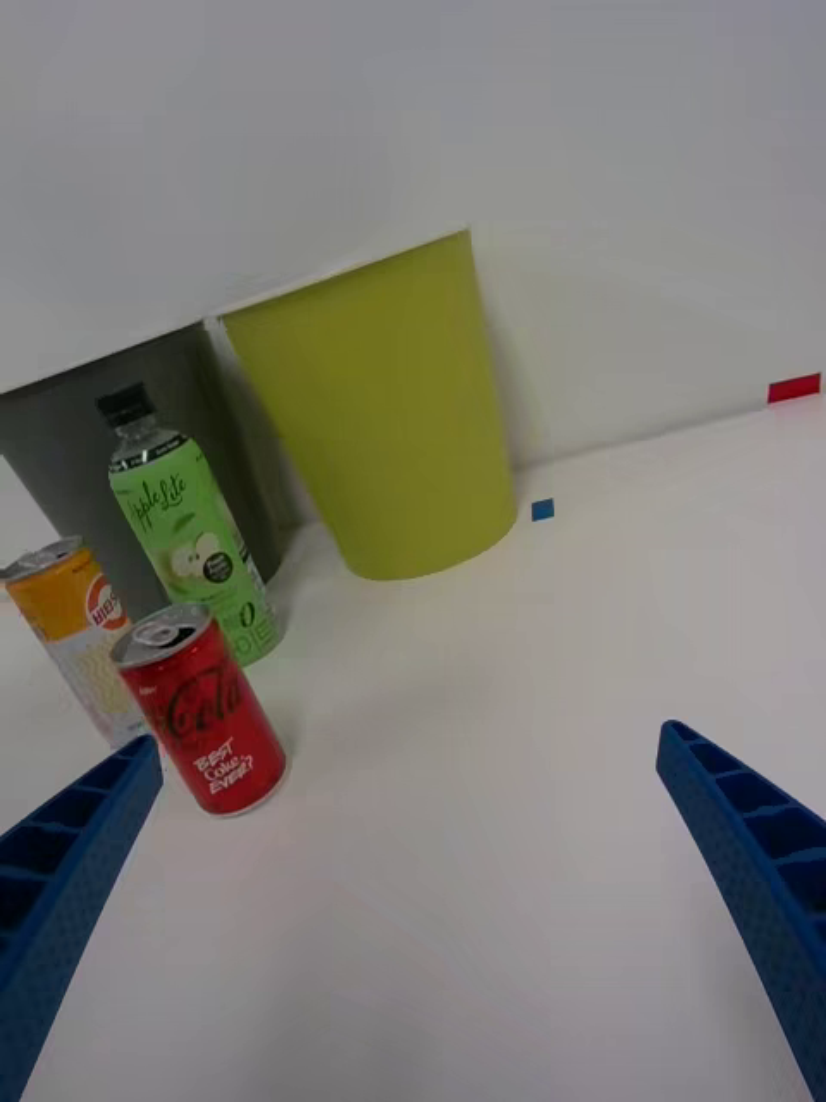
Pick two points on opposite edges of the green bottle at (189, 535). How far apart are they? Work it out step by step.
True span ~ 20.2 cm
Edge pixels: (118, 393), (252, 661)
Span in the image = sqrt((252 - 118)**2 + (661 - 393)**2) = 300 px
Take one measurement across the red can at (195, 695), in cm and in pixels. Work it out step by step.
True span ~ 11.3 cm
Edge pixels: (150, 615), (257, 803)
Span in the image = sqrt((257 - 150)**2 + (803 - 615)**2) = 216 px
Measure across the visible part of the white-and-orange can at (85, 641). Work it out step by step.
True span ~ 4.8 cm
Edge pixels: (55, 660), (125, 618)
Span in the image = sqrt((125 - 55)**2 + (660 - 618)**2) = 82 px
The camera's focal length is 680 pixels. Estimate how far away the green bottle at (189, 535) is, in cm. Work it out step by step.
Depth = focal length * true span / span in the image = 680 * 20.2 / 300 = 45.8 cm
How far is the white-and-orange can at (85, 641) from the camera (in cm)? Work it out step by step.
Depth = focal length * true span / span in the image = 680 * 4.8 / 82 = 39.8 cm
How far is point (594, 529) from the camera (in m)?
0.511
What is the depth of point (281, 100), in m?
0.535
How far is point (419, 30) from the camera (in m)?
0.507
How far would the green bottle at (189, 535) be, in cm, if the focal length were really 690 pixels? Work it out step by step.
Depth = focal length * true span / span in the image = 690 * 20.2 / 300 = 46.5 cm
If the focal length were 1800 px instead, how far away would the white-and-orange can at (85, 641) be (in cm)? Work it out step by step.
Depth = focal length * true span / span in the image = 1800 * 4.8 / 82 = 105.4 cm
